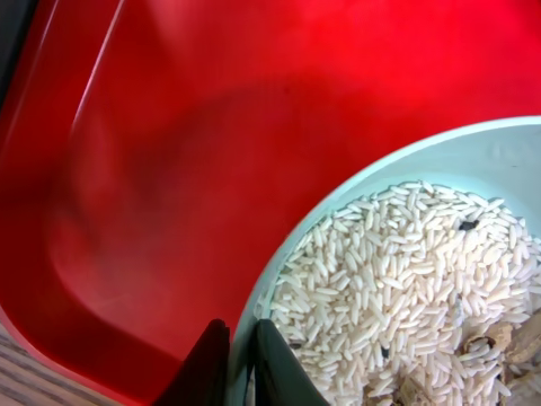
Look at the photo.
The camera's distance to the surface at <495, 232> comes out to 120mm.
Measured from the camera, the surface at <486, 84> is 120mm away.
In camera coordinates, the surface at <362, 247> has a depth of 118mm.
Looking through the camera, the surface at <478, 374> is about 120mm away.
The distance from the camera to the surface at <387, 316> is 118mm.
